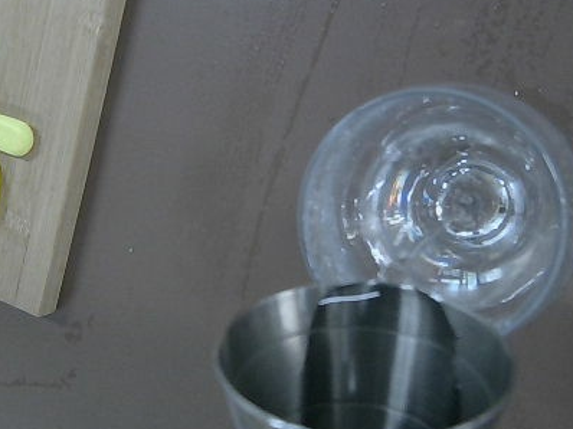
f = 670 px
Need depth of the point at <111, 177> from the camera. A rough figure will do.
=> 16in.
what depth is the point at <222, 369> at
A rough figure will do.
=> 6in.
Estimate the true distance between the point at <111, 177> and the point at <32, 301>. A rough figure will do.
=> 4in.
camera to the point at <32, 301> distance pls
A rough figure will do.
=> 17in.
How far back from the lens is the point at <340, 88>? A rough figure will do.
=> 14in.
